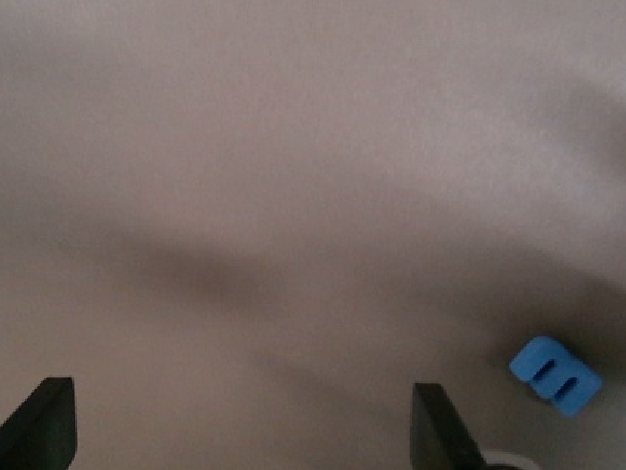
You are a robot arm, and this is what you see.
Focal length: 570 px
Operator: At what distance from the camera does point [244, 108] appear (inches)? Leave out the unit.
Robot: 9.3
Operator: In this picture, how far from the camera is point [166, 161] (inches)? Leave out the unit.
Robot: 9.4
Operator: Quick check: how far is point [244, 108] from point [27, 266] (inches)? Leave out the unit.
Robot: 4.6
